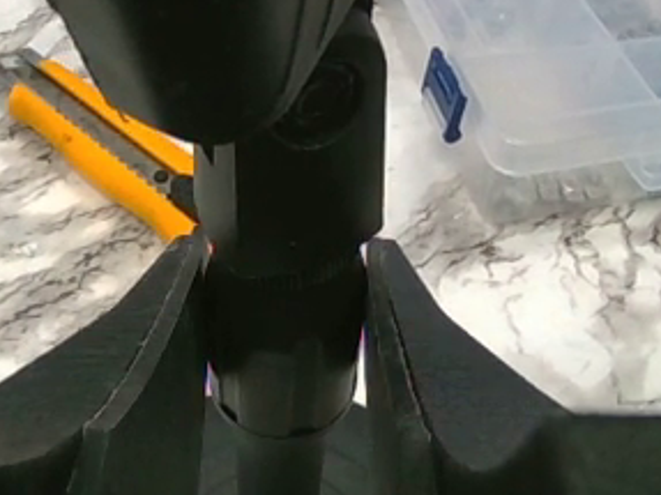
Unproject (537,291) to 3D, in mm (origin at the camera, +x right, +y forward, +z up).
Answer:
(71, 311, -14)

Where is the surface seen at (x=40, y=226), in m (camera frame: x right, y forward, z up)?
(-0.100, 0.311, 0.007)

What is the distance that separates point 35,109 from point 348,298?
0.231 m

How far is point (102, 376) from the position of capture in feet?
0.295

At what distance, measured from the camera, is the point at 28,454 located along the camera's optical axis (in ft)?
0.214

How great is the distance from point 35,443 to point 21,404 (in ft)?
0.047

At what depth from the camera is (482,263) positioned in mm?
316

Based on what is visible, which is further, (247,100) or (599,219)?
(599,219)

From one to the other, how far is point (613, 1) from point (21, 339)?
10.30 inches

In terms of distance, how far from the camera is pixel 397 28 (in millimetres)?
391

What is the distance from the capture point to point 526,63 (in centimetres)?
32.0

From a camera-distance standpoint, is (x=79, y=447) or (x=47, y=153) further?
(x=47, y=153)

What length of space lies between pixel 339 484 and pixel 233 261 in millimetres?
143

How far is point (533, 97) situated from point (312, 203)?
0.218 metres

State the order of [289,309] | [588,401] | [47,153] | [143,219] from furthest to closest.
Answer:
[47,153] → [143,219] → [588,401] → [289,309]

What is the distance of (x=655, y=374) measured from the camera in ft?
0.967

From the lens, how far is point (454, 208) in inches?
13.07

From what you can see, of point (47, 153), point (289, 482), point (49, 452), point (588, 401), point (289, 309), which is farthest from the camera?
point (47, 153)

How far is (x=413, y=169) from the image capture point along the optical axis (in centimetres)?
34.1

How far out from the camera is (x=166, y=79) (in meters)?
0.064

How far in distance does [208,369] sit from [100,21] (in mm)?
86

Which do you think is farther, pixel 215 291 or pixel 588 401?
pixel 588 401

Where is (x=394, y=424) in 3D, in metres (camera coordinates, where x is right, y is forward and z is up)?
(0.006, 0.085, -0.016)
